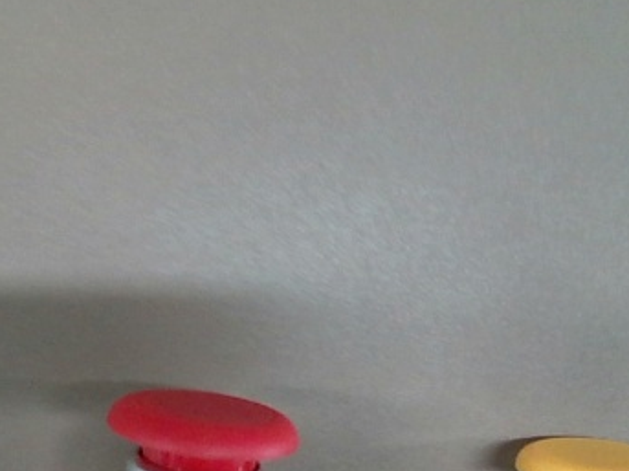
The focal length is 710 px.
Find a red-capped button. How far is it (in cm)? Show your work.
Pixel: (200, 437)
Opposite edges: (111, 426), (295, 449)
Size in pixels = sqrt((295 - 111)^2 + (449 - 426)^2) = 185 px
Real size: about 3.6 cm
Distance from the camera = focal length * real size / size in pixels = 710 * 3.6 / 185 = 13.8 cm
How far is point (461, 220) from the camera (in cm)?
18.9
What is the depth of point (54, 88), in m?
0.181
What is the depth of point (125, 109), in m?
0.183
